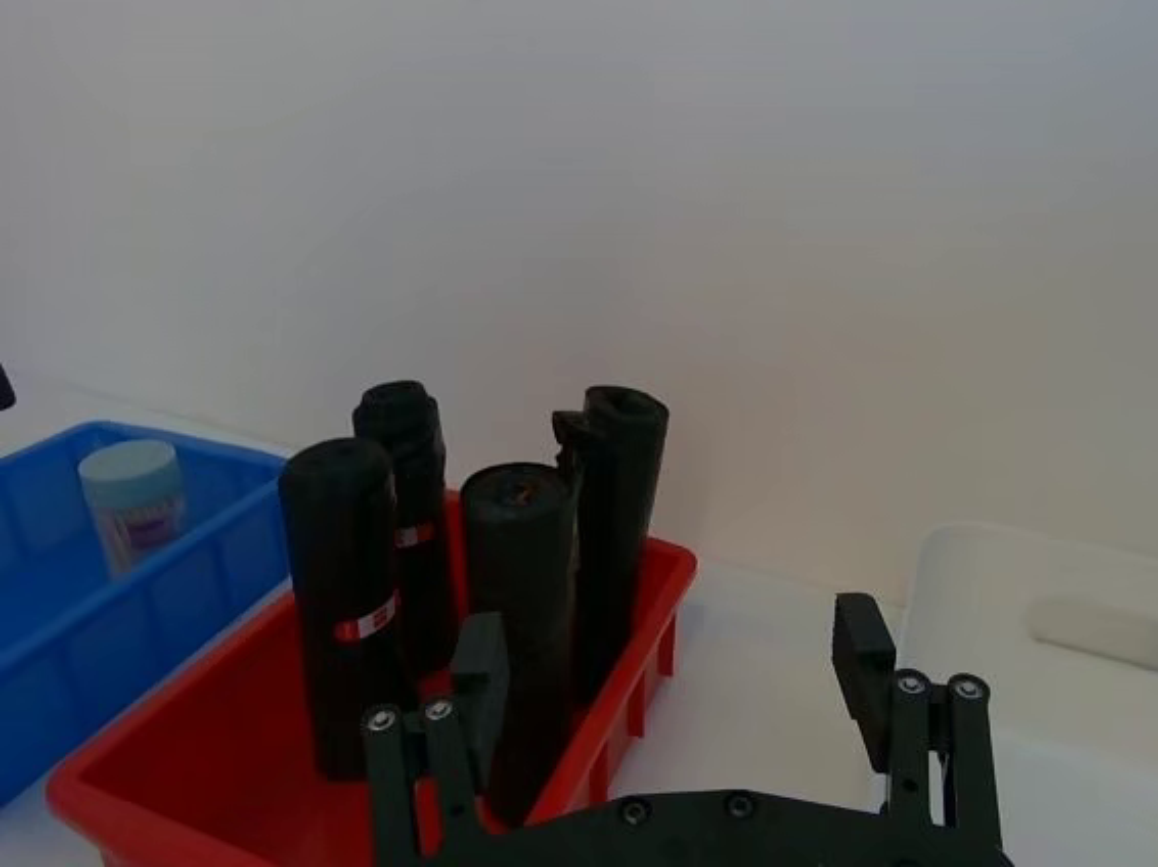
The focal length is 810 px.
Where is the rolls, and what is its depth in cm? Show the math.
Location: (344, 563)
Opposite edges: (300, 615), (399, 602)
Size in the image = sqrt((399 - 300)**2 + (615 - 602)**2) = 100 px
Actual size ~ 4.0 cm
Depth = focal length * actual size / size in the image = 810 * 4.0 / 100 = 32.4 cm
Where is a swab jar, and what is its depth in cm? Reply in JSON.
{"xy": [129, 502], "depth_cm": 46.3}
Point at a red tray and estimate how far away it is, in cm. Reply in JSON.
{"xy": [144, 767], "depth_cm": 31.8}
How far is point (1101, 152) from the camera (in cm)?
37.8
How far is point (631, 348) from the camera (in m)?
0.52
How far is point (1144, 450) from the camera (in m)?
0.42
